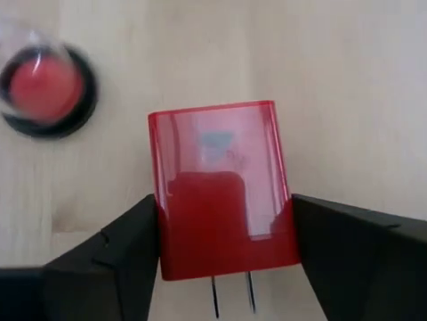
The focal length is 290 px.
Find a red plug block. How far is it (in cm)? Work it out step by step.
Location: (221, 188)
Edge pixels: (214, 106), (231, 272)
Size in the image = sqrt((231 - 214)**2 + (272 - 106)**2) = 167 px
True size ~ 5.5 cm
Distance = focal length * true size / size in the image = 290 * 5.5 / 167 = 9.6 cm
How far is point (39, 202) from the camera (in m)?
0.13
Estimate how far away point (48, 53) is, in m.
0.12
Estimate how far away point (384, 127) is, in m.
0.14
